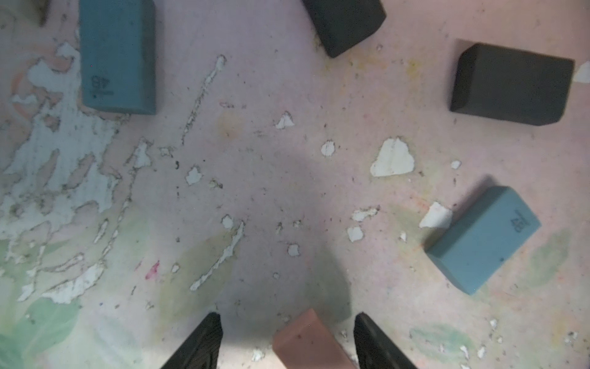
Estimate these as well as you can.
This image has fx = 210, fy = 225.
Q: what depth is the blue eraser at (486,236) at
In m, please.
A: 0.09 m.
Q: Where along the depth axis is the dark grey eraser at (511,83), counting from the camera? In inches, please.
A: 3 in.
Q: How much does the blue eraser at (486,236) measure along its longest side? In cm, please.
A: 5 cm.
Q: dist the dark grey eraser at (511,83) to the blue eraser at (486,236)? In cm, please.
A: 6 cm.
